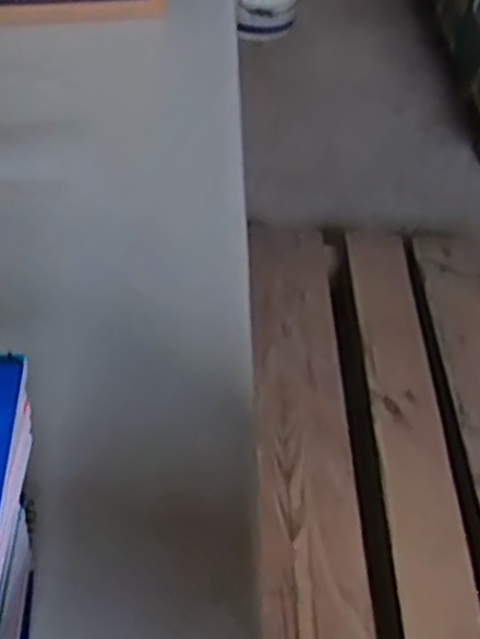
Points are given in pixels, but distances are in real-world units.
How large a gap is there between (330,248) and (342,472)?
22.75 inches

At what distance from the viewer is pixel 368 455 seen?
1418 mm

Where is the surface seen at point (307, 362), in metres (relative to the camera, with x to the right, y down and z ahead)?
(0.122, 0.083, 1.550)

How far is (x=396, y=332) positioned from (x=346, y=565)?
496 mm

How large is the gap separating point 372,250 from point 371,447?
0.526 metres

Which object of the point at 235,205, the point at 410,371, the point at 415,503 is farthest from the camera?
the point at 410,371

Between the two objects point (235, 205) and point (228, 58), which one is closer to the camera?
point (235, 205)

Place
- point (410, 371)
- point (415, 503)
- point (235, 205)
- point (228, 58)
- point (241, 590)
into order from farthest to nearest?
1. point (410, 371)
2. point (415, 503)
3. point (228, 58)
4. point (235, 205)
5. point (241, 590)

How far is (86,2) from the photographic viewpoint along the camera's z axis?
1003 millimetres

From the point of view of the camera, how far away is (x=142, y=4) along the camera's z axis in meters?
1.043

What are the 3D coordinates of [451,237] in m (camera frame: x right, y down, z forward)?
(0.444, -0.173, 1.827)

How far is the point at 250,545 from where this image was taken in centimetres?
56.6

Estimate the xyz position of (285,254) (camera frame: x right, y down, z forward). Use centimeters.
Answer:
(8.7, -13.0, 168.4)

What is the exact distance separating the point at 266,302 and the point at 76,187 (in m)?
0.782

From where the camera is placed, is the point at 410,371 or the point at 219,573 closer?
the point at 219,573

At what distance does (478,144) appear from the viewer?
231.3 cm

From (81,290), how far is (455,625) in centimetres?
83.4

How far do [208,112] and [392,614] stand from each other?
78.6 centimetres

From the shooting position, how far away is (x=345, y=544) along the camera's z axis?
128.8cm

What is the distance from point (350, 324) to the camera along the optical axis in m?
1.610

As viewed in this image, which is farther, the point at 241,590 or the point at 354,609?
the point at 354,609

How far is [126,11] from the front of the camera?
3.396 ft

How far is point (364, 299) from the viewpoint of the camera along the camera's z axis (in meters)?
1.657
